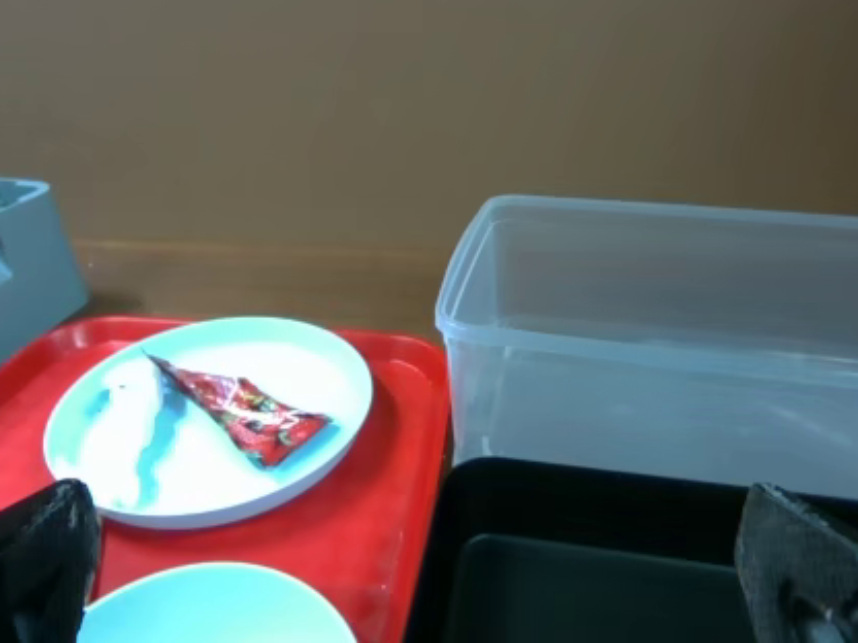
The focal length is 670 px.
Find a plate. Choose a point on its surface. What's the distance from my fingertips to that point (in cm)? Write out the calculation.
Where the fingertips would meet: at (415, 515), depth: about 9.5 cm
Plate: at (130, 440), depth: about 38.7 cm
Ahead = object depth - fingertip depth = 38.7 - 9.5 = 29.2 cm
Right of the fingertips: about -16.5 cm
Down from the fingertips: about 6.4 cm
Straight-line distance = sqrt(ahead^2 + right^2 + down^2) = sqrt(29.2^2 + (-16.5)^2 + 6.4^2) = 34.1 cm
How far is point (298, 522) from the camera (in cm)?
33.5
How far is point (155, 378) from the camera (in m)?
0.424
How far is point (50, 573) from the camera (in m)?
0.083
